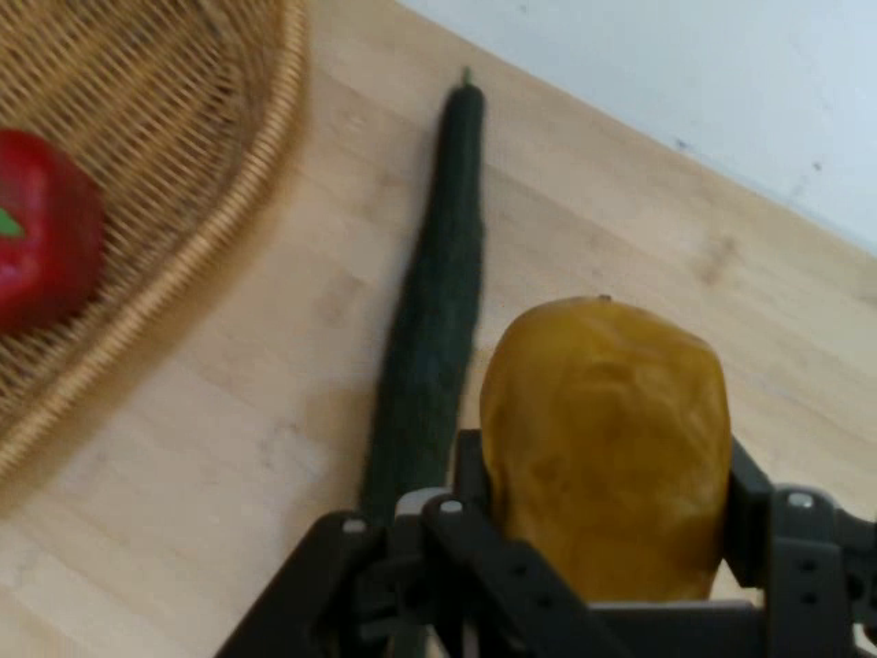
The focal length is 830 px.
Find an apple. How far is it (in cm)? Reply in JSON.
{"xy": [41, 226], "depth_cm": 31.1}
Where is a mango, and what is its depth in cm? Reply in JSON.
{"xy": [610, 439], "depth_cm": 14.8}
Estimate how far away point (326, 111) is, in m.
0.388
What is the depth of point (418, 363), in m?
0.331
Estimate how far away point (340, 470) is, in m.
0.358
